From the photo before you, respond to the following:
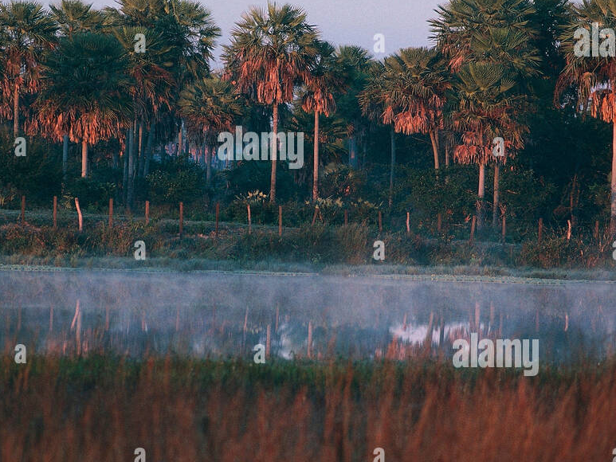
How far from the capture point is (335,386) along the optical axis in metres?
7.99

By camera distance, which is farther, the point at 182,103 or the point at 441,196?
the point at 182,103

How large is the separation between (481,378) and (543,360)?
2.72m

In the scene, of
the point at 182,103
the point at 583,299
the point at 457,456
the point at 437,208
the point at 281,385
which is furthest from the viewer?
the point at 182,103

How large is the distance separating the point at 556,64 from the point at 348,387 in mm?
44935

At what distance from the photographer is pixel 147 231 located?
96.1ft

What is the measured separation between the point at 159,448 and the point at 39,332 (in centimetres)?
652

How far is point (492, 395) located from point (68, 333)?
6.37 m

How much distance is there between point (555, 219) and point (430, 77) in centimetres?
955

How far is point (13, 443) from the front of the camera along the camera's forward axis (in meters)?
5.54

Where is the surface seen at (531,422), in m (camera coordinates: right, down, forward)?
(1.67, 1.43, 6.35)

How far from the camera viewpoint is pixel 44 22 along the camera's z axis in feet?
152

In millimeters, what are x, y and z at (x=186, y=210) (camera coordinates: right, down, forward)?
(-6133, -1021, 41129)

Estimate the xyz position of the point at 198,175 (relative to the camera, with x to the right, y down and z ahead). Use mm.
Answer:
(-6440, -3240, 47820)

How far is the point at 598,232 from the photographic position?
34804 mm

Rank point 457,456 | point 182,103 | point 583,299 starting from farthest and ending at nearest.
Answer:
1. point 182,103
2. point 583,299
3. point 457,456

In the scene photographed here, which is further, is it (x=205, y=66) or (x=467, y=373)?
(x=205, y=66)

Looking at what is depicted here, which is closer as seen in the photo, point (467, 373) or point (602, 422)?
point (602, 422)

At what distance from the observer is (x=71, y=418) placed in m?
6.38

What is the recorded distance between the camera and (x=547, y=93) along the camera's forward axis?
156ft

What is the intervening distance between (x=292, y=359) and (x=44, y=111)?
34.5 m

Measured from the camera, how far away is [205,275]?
23946 millimetres

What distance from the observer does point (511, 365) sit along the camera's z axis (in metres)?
9.62
